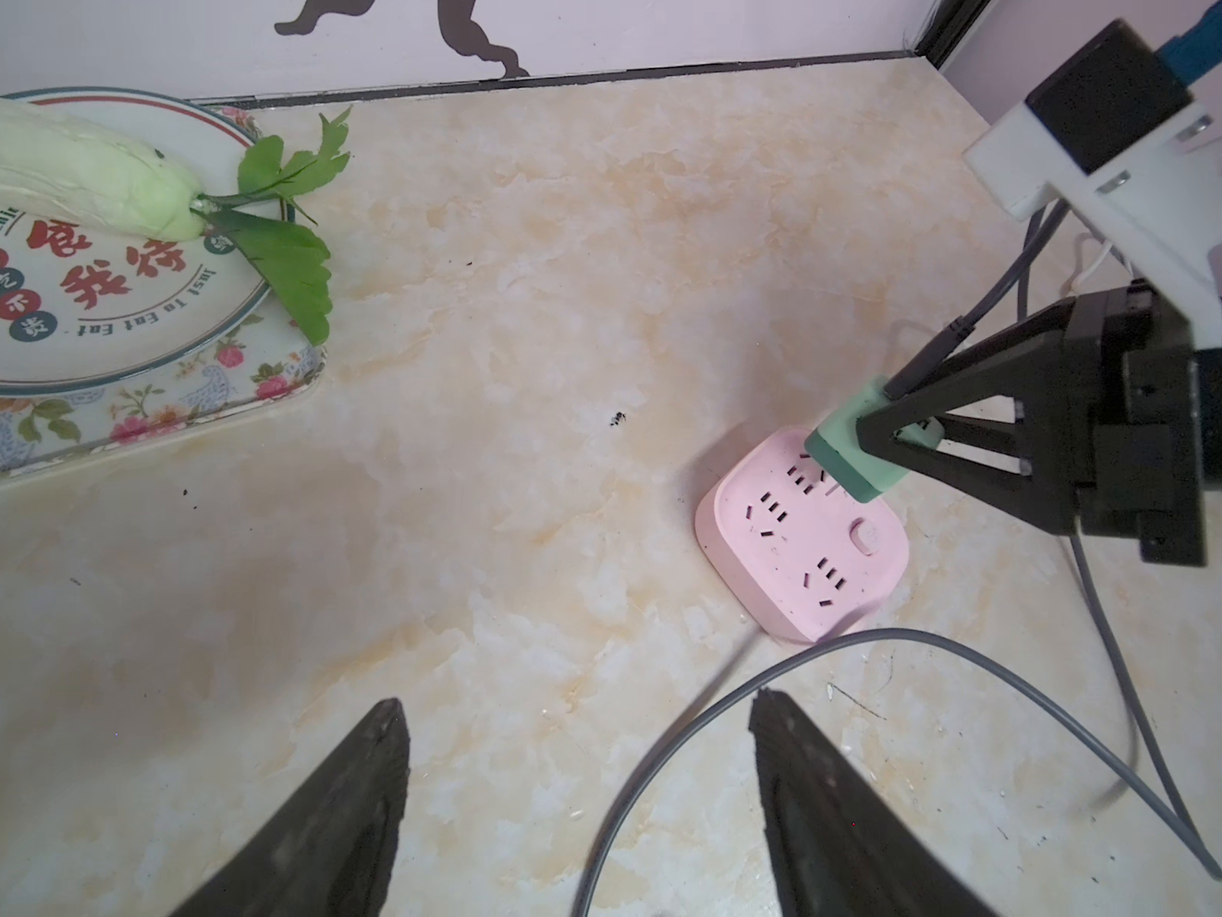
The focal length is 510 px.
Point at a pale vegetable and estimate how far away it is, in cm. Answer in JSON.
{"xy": [32, 157], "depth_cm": 24.5}
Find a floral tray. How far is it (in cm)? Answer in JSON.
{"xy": [1, 444], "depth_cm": 23.3}
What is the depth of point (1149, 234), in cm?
15.2
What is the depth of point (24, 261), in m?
0.266
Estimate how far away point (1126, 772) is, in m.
0.281
